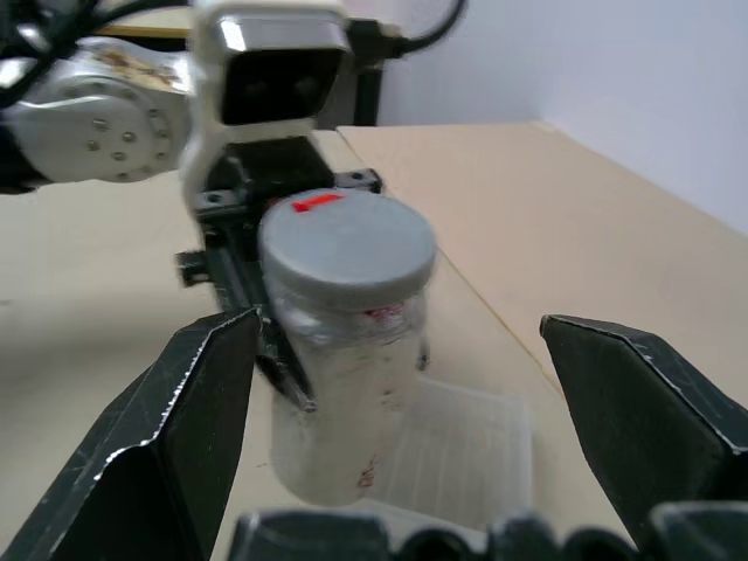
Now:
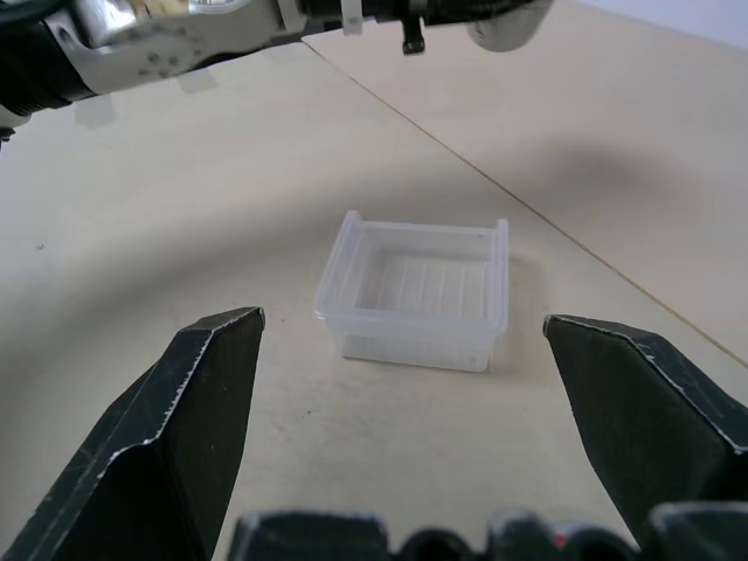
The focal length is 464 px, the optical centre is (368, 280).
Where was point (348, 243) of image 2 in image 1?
hidden
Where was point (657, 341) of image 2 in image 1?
on the gripper
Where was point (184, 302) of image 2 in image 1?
hidden
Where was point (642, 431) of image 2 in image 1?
on the gripper
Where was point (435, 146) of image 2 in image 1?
[458, 283]
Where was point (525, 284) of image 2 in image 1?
[539, 464]
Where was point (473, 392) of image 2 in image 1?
out of view
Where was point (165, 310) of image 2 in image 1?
hidden
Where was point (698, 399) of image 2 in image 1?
on the gripper
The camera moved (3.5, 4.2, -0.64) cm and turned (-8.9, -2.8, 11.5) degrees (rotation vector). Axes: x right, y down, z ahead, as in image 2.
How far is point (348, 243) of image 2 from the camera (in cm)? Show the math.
In image 1: hidden, so can't triangulate
Estimated depth: about 29.9 cm
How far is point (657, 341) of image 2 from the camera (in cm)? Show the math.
In image 1: it moves with the camera, so can't triangulate
Estimated depth: about 7.3 cm
